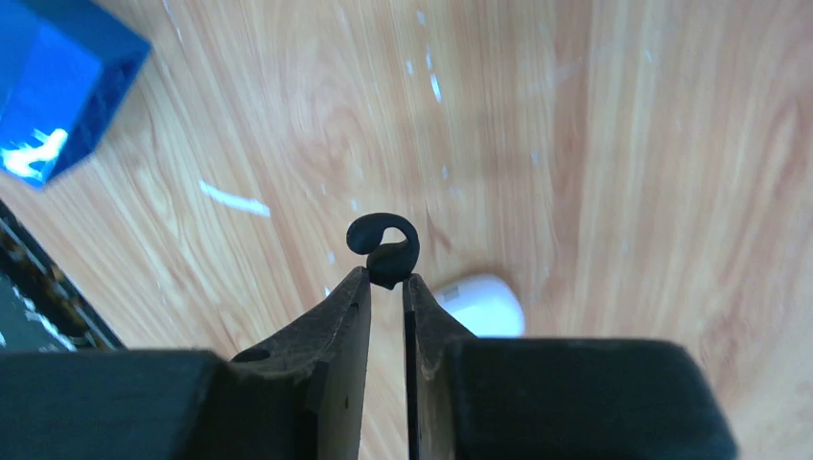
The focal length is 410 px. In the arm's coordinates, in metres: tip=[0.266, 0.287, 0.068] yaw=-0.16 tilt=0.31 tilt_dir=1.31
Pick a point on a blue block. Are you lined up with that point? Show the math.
Blue block: at (72, 53)
Where the gripper would land: (387, 202)
Offset right in the picture ~ -0.096 m
Offset up in the picture ~ 0.074 m
Picture right, in the arm's axes = (cos(yaw), sin(yaw)) = (cos(-0.16), sin(-0.16)) = (0.987, -0.159)
Picture up, in the arm's axes = (-sin(yaw), cos(yaw)) = (0.159, 0.987)
Move = offset right * picture right + offset up * picture up = -0.096 * (0.987, -0.159) + 0.074 * (0.159, 0.987) = (-0.083, 0.088) m
Goal = tip + move = (0.266, 0.287) + (-0.083, 0.088) = (0.183, 0.375) m
Distance to move = sqrt((-0.083)**2 + 0.088**2) = 0.121 m
Lined up (within 0.02 m)? 0.121 >= 0.02, so no
